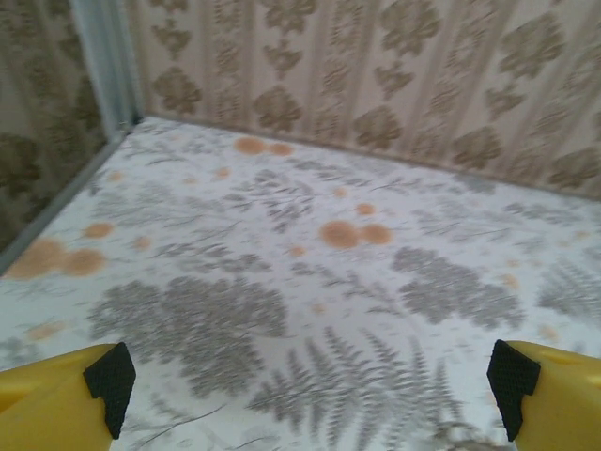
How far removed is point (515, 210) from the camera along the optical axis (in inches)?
17.99

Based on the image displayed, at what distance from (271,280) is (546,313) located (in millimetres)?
265

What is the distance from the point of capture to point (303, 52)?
17.85 inches

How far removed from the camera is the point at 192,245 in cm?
35.0

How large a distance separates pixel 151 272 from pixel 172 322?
56 mm

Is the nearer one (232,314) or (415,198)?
(232,314)

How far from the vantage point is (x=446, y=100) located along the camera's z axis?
0.470m

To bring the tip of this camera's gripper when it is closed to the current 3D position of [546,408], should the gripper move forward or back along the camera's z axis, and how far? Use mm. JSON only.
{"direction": "back", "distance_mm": 21}

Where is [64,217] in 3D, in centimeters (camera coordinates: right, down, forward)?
(-23.3, -0.8, 35.2)

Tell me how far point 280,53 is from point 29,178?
12.65 inches

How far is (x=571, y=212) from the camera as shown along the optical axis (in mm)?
472

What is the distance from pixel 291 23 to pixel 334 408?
41.1 centimetres

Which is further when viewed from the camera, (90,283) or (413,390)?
(90,283)

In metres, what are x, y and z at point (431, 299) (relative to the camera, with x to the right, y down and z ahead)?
(0.120, 0.069, 0.343)

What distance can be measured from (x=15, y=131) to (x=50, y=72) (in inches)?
3.10

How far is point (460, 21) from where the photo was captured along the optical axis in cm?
40.8

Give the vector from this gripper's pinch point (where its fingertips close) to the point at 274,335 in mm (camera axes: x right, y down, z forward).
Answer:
(-25, 54, 202)

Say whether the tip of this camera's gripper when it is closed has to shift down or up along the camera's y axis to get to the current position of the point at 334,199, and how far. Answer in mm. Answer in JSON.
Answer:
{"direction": "up", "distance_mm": 65}

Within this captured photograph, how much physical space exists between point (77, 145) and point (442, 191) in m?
0.468

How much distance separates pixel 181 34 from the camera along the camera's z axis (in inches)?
17.99

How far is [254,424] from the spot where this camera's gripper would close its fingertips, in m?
0.187

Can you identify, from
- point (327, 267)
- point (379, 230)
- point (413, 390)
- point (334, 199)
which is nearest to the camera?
point (413, 390)

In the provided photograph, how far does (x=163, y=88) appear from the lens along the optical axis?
51.1cm

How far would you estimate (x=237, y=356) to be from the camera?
11.00 inches

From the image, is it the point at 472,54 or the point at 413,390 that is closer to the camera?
the point at 413,390

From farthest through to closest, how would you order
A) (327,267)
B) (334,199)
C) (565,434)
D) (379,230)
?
(334,199)
(379,230)
(327,267)
(565,434)

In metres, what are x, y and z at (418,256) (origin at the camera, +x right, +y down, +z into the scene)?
(0.119, 0.031, 0.380)
